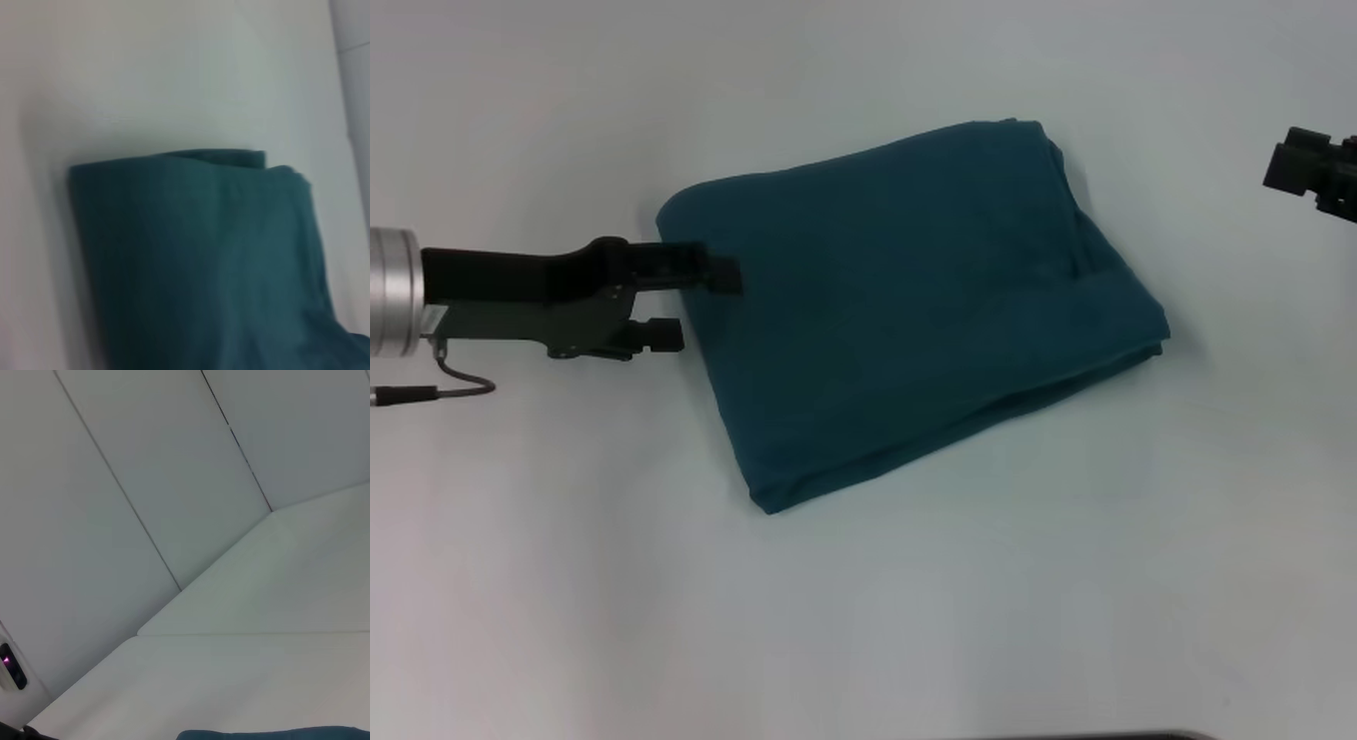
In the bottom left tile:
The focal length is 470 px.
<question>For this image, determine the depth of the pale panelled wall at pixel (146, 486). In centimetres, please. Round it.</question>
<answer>116 centimetres</answer>
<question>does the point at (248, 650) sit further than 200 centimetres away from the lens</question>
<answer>nope</answer>
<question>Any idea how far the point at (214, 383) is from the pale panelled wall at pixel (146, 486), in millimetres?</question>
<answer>380 millimetres</answer>
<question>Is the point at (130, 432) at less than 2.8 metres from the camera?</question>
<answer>yep</answer>
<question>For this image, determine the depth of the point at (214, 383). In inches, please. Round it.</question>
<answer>51 inches</answer>
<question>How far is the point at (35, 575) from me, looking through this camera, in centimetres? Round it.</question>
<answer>98 centimetres</answer>
